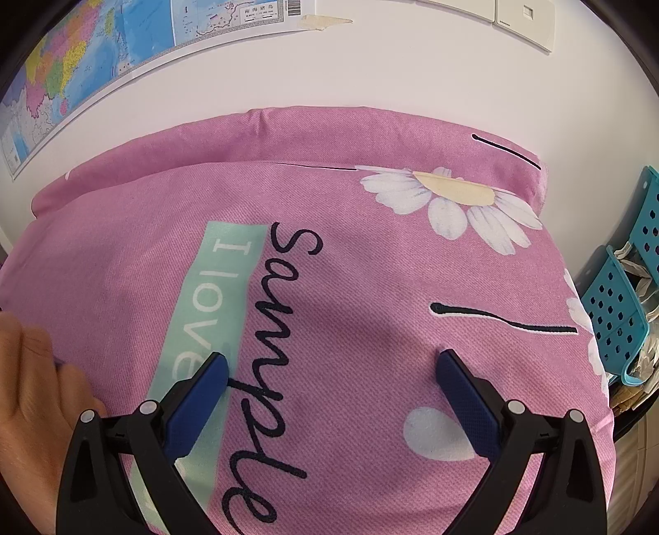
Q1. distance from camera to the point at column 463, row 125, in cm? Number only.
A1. 22.0

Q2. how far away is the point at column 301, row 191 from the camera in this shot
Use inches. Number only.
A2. 7.3

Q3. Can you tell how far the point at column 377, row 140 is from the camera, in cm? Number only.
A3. 23.4

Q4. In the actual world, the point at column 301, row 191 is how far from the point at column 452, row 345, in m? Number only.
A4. 0.151

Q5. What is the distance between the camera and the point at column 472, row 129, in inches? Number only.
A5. 8.5

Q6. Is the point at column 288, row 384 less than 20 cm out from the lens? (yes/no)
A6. yes

